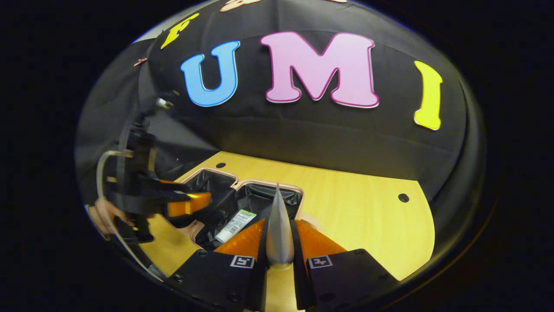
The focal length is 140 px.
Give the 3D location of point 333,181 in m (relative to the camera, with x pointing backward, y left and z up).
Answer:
(-0.524, -0.223, -0.100)

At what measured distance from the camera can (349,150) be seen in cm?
47.4

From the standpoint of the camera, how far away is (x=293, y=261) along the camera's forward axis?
67 millimetres

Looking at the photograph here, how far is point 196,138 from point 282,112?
516 millimetres

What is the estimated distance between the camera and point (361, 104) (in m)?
0.342

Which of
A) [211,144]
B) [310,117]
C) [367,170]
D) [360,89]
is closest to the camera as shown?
[360,89]

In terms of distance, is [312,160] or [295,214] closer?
[295,214]

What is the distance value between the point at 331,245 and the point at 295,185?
45.5 centimetres

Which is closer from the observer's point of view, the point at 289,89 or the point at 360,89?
the point at 360,89

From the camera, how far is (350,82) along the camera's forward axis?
30.6 centimetres

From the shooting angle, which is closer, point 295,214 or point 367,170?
point 295,214

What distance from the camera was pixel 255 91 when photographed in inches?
16.78

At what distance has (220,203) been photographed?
0.362m

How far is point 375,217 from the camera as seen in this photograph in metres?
0.330

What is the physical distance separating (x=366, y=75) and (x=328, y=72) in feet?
0.393

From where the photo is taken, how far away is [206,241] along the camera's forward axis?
0.942ft

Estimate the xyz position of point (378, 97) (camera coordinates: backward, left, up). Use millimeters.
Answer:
(-302, -311, 218)

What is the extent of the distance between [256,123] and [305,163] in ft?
0.949

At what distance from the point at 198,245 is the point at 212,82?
626mm

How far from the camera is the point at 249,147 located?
65.4 cm

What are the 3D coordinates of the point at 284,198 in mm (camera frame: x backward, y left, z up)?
(-423, -19, -139)

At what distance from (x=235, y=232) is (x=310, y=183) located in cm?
34.8

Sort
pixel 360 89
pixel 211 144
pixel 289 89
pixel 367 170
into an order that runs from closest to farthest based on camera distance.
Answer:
pixel 360 89
pixel 289 89
pixel 367 170
pixel 211 144
